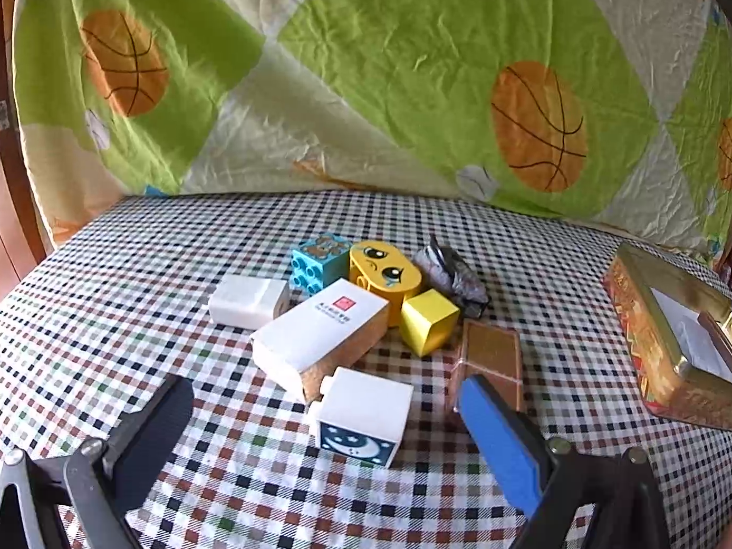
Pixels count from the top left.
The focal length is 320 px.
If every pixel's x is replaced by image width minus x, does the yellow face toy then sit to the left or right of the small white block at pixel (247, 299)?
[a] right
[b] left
b
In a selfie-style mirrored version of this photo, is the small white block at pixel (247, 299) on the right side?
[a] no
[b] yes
b
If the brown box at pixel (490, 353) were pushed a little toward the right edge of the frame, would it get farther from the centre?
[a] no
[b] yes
b
